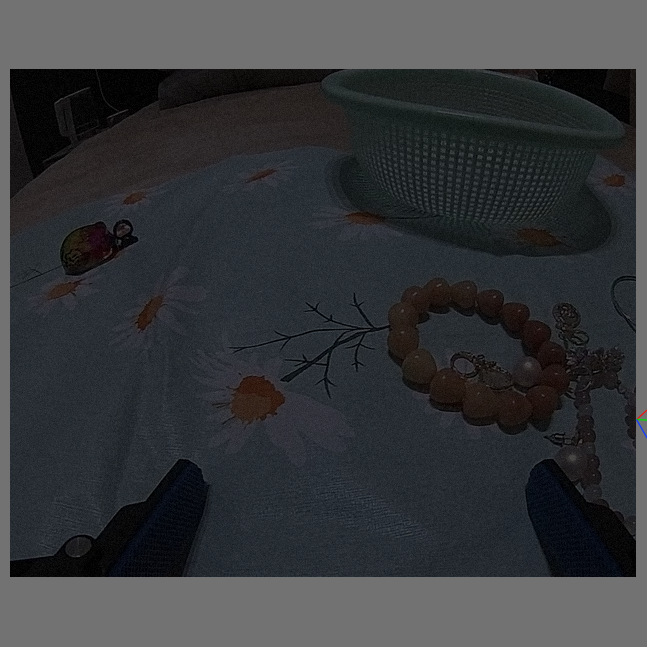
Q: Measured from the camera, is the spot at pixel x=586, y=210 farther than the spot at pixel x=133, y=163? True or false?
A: false
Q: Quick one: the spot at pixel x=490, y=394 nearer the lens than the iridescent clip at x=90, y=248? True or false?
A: true
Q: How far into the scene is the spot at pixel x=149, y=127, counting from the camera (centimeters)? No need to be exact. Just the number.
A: 76
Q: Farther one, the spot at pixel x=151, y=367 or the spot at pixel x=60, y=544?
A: spot at pixel x=151, y=367
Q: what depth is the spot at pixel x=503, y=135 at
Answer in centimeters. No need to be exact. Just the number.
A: 15
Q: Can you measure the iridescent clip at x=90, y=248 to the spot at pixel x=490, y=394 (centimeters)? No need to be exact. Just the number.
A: 26
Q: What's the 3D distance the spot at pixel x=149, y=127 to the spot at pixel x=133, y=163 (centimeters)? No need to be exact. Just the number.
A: 39
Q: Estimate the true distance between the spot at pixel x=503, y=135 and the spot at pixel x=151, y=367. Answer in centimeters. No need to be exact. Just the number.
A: 18
